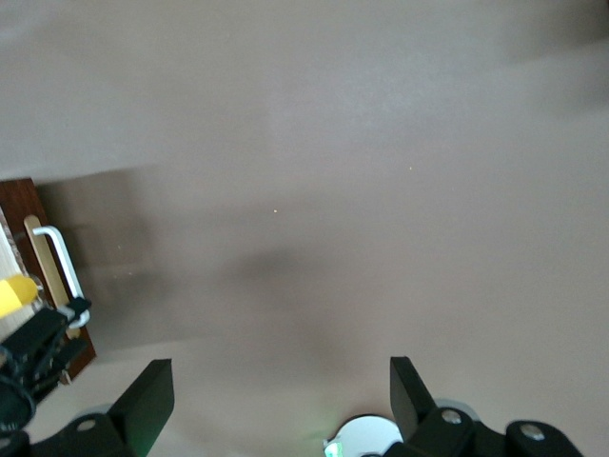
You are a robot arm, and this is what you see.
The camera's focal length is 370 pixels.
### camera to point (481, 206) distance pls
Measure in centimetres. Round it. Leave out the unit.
64

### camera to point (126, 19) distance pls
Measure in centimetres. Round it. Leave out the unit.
61

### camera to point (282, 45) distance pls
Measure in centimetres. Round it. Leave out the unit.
60

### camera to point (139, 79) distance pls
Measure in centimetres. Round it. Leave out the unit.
63

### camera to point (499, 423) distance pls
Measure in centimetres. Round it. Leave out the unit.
74

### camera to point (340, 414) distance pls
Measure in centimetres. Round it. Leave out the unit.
76

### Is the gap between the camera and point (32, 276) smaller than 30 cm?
No

